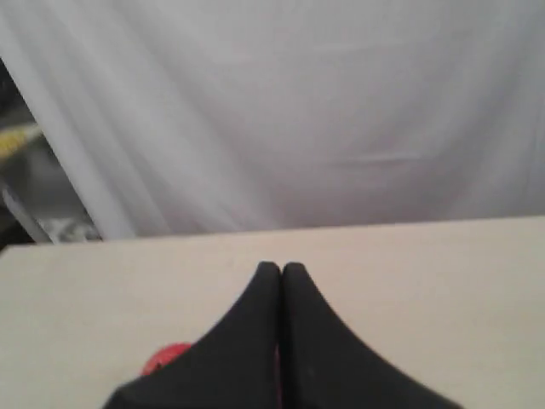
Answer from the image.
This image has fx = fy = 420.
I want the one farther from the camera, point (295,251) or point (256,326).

point (295,251)

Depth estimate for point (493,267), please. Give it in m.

~0.514 m

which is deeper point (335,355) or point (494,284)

point (494,284)

